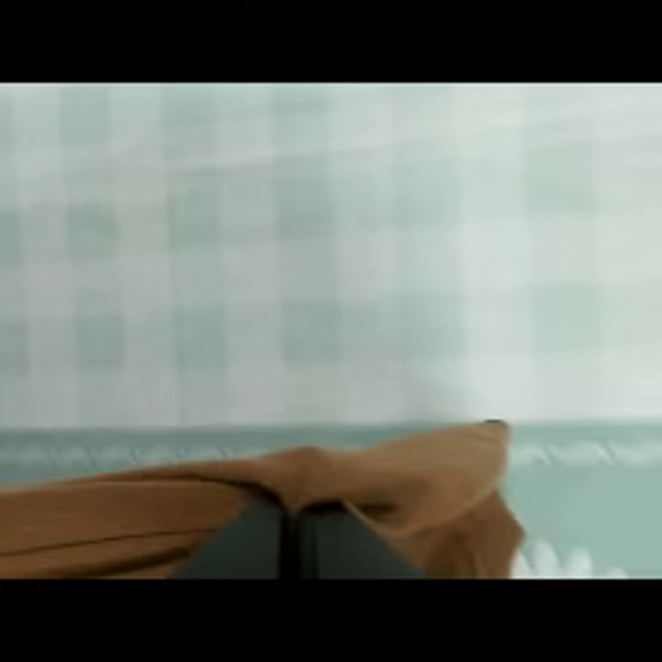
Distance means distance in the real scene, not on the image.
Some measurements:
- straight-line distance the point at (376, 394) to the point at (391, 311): 2.2 in
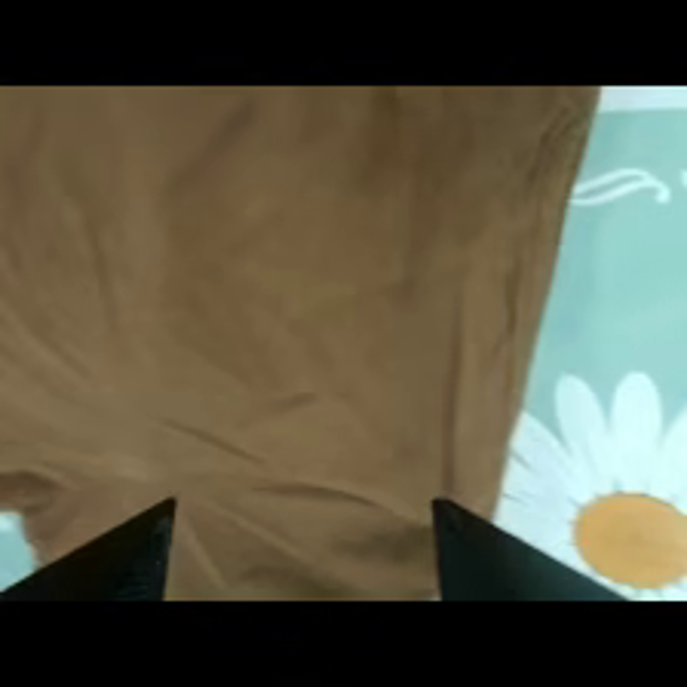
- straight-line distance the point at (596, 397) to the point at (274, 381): 4.6 in
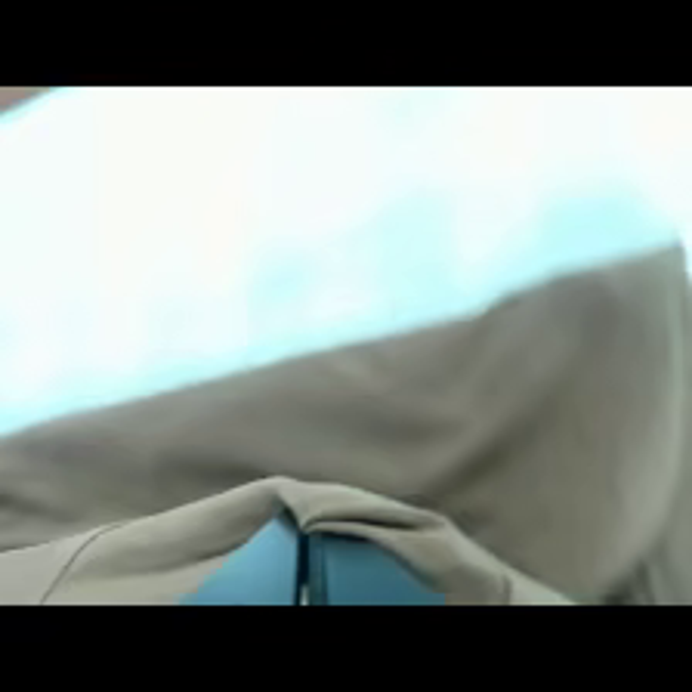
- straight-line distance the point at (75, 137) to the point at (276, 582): 17.5 in
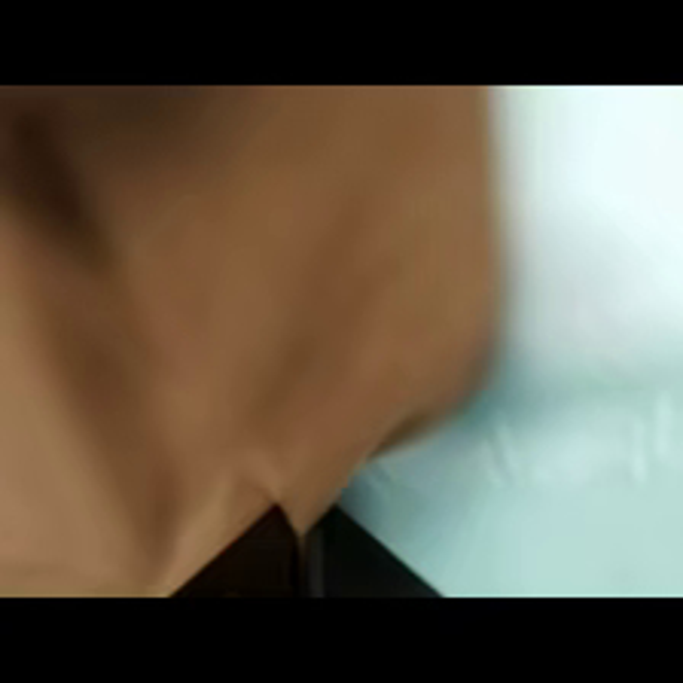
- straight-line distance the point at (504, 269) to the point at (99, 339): 4.6 in
